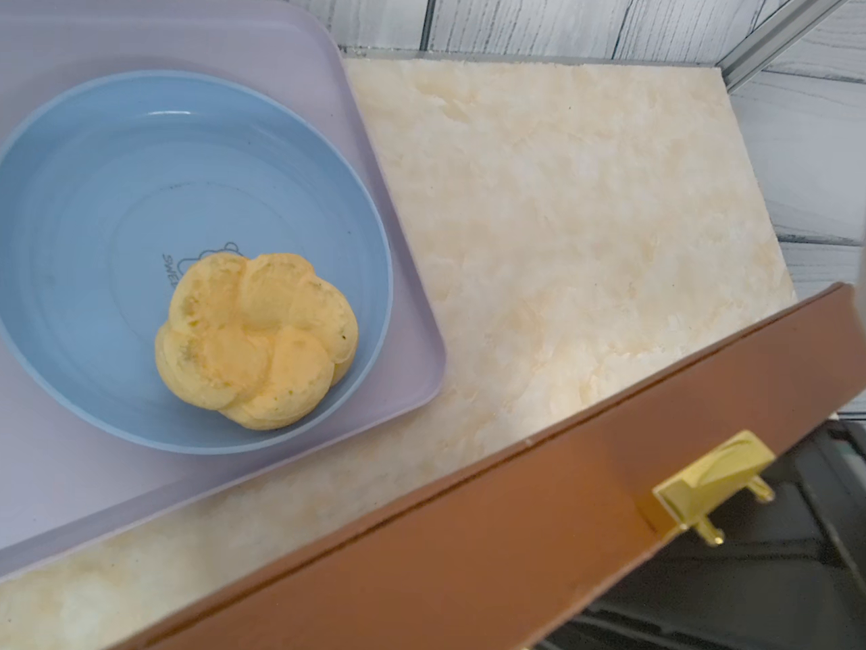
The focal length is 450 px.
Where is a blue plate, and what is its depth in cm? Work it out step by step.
Position in the image: (159, 169)
Edge pixels: (107, 429), (263, 96)
Span in pixels = √((263 - 107)² + (429 - 96)²) = 368 px
True span ≈ 19.1 cm
Depth = focal length · true span / span in pixels = 450 · 19.1 / 368 = 23.4 cm
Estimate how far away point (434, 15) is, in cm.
33.9
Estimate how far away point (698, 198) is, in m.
0.474
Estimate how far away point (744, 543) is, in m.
0.091
